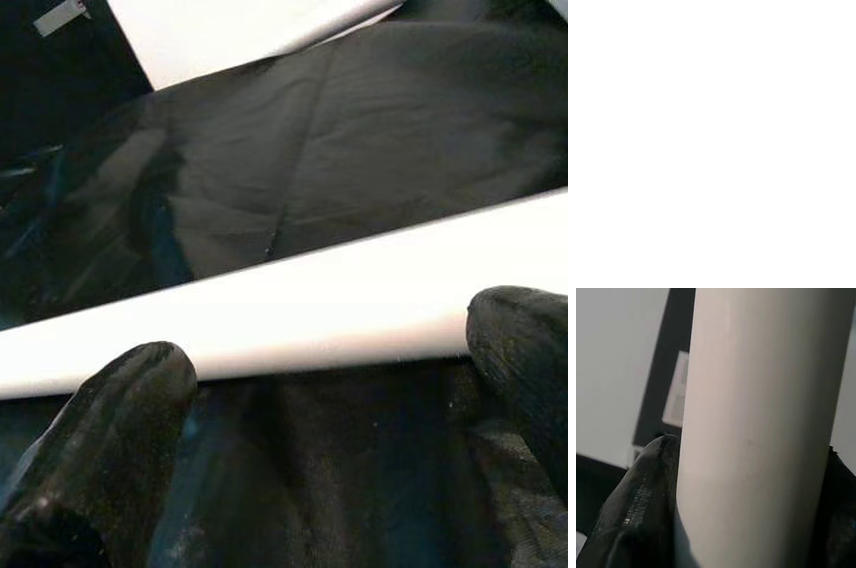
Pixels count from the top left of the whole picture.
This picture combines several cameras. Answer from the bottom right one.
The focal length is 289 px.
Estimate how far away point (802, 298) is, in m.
0.06
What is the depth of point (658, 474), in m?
0.07
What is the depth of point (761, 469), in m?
0.06
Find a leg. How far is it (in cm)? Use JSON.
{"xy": [769, 391], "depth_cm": 5.7}
